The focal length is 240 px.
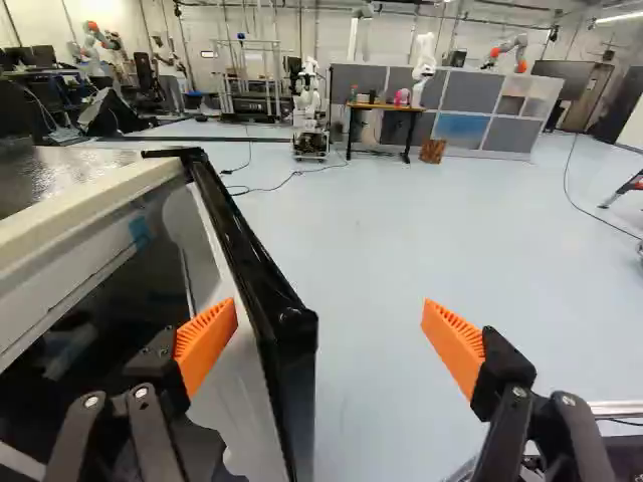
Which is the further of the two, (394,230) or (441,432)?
(394,230)

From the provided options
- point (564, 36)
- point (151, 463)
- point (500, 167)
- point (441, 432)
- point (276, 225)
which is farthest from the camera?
point (564, 36)

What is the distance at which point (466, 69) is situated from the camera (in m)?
3.390

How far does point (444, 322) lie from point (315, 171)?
10.378ft

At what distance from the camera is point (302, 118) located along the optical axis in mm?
3144

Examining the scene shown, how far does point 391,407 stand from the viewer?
0.855 m

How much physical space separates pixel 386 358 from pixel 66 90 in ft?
22.243

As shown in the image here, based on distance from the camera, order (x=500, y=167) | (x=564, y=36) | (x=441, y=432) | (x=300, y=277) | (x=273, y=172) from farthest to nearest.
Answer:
(x=564, y=36) → (x=500, y=167) → (x=273, y=172) → (x=300, y=277) → (x=441, y=432)

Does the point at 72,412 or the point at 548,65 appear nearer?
the point at 72,412

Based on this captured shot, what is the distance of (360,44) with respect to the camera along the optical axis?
3919 mm

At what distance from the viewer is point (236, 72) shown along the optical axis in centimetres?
582.2

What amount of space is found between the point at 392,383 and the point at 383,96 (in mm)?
3856

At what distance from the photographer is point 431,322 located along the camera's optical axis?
17.1 centimetres

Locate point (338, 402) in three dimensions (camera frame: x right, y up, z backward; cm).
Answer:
(2.3, -54.1, -85.5)

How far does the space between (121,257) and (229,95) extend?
6.691m

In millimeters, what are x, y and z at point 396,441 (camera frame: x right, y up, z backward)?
(209, -615, -767)

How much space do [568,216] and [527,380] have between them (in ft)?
10.496

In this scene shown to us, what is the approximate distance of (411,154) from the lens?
3.995 metres

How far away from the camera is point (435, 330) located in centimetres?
16.5

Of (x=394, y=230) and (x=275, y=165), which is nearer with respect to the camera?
(x=394, y=230)

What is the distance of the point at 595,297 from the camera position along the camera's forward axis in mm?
1418

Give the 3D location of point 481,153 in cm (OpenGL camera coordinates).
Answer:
(251.5, 164.1, -399.2)

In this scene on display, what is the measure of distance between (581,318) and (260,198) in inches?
97.81
